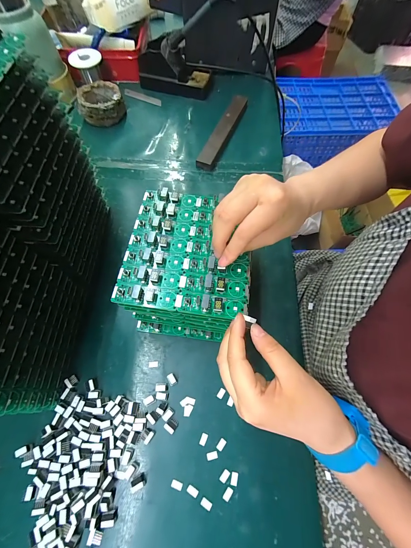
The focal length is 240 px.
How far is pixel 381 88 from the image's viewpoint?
1.071 m

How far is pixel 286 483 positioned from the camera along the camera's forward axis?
247mm

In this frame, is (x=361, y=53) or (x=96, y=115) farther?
(x=361, y=53)

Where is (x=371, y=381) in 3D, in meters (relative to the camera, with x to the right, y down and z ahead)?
(0.136, 0.088, 0.193)

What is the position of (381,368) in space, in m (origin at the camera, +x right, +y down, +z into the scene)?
(0.143, 0.077, 0.191)

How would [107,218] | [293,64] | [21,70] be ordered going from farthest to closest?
[293,64]
[107,218]
[21,70]

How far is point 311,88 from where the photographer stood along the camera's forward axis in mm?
1075

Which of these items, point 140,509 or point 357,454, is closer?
point 357,454

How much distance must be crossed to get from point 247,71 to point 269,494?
29.49 inches

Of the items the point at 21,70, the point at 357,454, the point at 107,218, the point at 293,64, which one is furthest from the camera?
the point at 293,64

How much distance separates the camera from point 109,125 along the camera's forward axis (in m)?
0.489

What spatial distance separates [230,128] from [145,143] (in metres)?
0.172

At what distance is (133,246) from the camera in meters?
0.269

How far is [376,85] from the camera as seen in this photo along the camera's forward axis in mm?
1084

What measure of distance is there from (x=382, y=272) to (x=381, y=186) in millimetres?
166

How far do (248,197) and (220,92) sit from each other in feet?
1.537

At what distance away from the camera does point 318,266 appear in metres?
0.431

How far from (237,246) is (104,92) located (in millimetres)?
505

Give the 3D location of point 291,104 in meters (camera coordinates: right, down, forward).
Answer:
(0.364, -0.717, 1.037)

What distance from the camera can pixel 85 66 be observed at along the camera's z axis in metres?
0.481

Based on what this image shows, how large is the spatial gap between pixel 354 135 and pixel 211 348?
110.7 centimetres

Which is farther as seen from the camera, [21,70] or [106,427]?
[106,427]

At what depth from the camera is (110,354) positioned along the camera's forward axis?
305 mm
